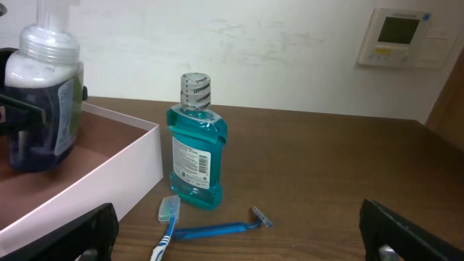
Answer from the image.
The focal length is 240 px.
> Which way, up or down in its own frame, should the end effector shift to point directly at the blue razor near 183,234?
Down.
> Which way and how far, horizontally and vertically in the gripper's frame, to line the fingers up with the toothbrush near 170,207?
7.8cm to the left; 14.5cm down.
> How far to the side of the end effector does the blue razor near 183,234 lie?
5.5cm to the left.
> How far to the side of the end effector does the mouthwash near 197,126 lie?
3.6cm to the left.
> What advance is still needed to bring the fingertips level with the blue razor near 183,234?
12.3cm.
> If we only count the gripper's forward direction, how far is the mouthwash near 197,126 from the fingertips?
16.0cm.
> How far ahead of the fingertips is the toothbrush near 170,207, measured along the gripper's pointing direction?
16.0cm.
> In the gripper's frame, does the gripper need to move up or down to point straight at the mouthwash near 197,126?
Down.
